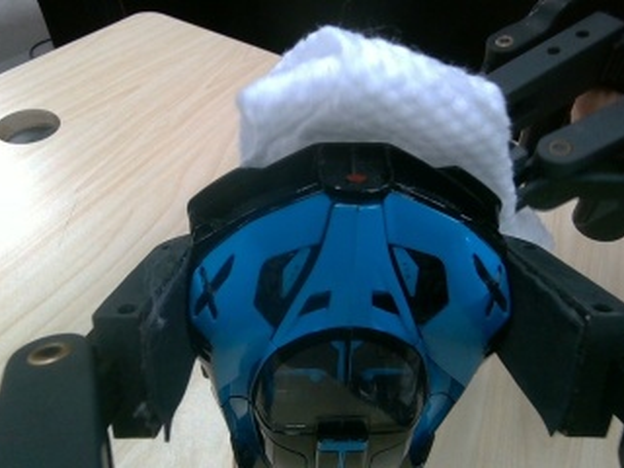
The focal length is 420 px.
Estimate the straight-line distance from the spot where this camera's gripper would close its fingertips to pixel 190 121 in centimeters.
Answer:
31.5

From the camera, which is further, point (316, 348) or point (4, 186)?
point (4, 186)

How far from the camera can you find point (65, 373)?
0.194 feet

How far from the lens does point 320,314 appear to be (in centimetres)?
7.4

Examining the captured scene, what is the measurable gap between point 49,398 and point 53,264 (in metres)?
0.25

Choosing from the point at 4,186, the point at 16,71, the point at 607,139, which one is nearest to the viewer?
the point at 607,139

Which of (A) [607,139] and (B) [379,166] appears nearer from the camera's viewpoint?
(B) [379,166]

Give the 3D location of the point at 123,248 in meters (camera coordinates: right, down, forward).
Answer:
(-0.128, 0.010, 0.285)

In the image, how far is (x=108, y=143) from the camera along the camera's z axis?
35.1 centimetres

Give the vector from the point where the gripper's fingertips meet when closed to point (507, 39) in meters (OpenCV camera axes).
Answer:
(0.054, -0.068, 0.019)

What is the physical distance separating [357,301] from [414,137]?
32mm

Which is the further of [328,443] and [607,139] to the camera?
[607,139]

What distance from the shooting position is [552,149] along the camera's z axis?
0.10 meters

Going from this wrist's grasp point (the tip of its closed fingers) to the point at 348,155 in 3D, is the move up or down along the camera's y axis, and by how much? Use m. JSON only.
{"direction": "up", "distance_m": 0.022}

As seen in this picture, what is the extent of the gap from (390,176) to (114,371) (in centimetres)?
5.6

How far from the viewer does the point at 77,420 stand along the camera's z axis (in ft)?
0.17

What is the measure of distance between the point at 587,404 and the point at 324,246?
0.156ft

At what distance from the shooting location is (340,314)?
74 millimetres

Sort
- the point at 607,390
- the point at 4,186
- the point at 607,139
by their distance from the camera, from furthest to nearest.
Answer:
the point at 4,186
the point at 607,139
the point at 607,390

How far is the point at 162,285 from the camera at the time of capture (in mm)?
75

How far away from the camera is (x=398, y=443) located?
8.3 cm

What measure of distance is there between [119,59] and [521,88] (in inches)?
17.16

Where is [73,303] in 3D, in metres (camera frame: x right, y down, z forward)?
(-0.146, 0.042, 0.254)

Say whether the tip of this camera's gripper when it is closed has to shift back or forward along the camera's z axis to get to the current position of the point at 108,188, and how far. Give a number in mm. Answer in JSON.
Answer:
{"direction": "forward", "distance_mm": 205}

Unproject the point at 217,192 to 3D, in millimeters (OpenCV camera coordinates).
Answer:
(-18, -8, 82)

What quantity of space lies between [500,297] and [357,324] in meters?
0.03

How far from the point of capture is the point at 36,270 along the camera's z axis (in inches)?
10.41
